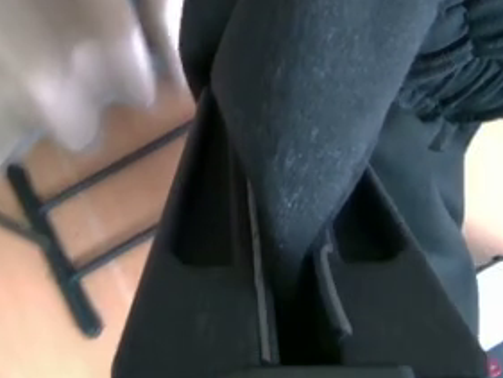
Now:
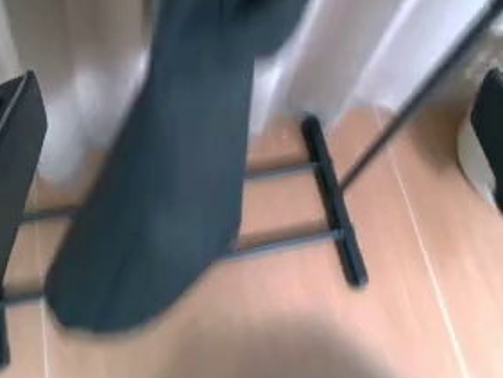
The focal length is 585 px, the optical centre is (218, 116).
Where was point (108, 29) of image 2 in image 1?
out of view
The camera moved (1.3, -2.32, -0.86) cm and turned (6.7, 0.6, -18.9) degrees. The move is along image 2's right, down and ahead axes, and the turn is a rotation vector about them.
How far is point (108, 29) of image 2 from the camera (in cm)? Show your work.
Same point in image 1: out of view, so can't triangulate
Depth ≈ 91.8 cm
